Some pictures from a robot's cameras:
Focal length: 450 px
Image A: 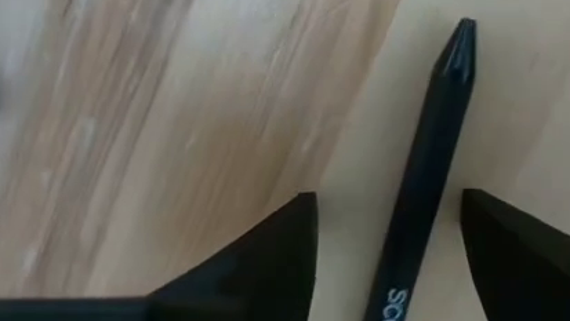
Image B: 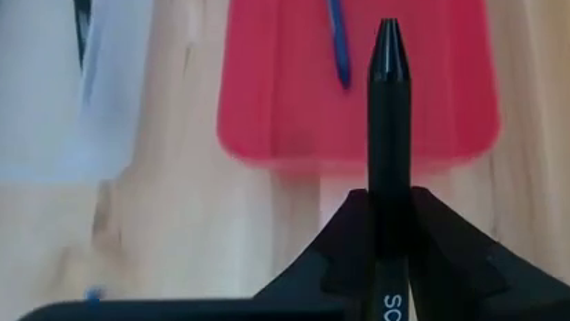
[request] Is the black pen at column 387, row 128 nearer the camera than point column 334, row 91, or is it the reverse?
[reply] the black pen at column 387, row 128
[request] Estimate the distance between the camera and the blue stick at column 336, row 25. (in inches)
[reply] 10.8 in
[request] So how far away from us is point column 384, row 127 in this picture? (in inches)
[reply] 3.7 in
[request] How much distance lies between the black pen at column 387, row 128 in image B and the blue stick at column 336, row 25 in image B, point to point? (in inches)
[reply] 7.7 in
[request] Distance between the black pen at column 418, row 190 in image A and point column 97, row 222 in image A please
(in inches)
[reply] 3.2 in
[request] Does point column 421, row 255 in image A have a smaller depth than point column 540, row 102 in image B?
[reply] yes
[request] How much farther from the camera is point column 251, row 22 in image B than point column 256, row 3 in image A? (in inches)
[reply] 5.5 in
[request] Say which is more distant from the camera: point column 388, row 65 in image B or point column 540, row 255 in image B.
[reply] point column 540, row 255 in image B
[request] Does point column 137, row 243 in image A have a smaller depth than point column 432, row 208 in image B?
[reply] no
